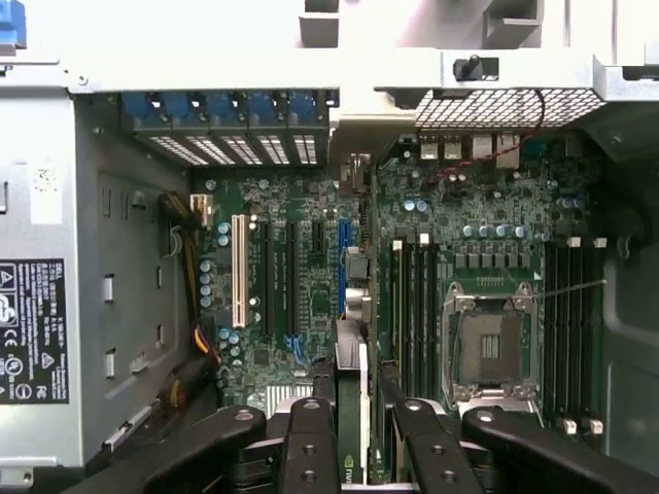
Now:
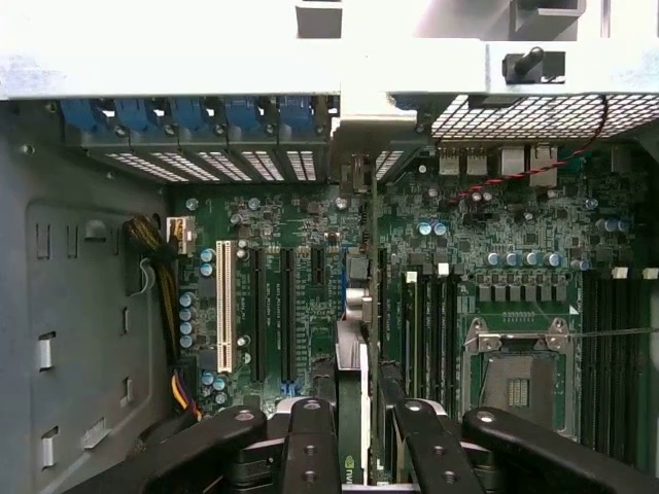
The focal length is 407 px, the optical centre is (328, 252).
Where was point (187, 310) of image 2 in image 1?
[207, 275]
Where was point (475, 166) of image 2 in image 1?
[451, 151]
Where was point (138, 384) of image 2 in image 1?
[168, 332]
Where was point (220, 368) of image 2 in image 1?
[235, 324]
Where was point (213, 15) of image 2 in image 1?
[228, 23]
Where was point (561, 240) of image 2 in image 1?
[526, 216]
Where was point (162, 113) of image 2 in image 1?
[197, 104]
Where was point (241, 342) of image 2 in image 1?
[252, 302]
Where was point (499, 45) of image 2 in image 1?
[450, 53]
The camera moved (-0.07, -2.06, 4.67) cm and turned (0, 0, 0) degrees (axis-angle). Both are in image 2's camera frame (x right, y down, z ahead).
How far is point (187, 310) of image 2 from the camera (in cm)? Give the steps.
In image 1: (207, 275)
Lens distortion: small
With the camera's turn undone = (207, 275) rotated by (0, 0, 0) degrees = (207, 275)
Shift in y = 275 - 310 = -35 px
Pixels from centre = 275 - 252 = 23 px
Depth = (focal length · move down - pixels from centre · move ahead) / shift = (407 · (-2.06) - 23 · 4.67) / (-35) = (-838.42 - 107.41) / (-35) = -945.83 / (-35) = 27.0 cm
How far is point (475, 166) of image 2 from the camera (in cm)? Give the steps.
In image 1: (451, 151)
Lens distortion: small
With the camera's turn undone = (451, 151) rotated by (0, 0, 0) degrees = (451, 151)
Shift in x = 451 - 475 = -24 px
Pixels from centre = 451 - 328 = 123 px
Depth = (focal length · move right - pixels from centre · move ahead) / shift = (407 · (-0.07) - 123 · 4.67) / (-24) = (-28.49 - 574.41) / (-24) = -602.9 / (-24) = 25.1 cm
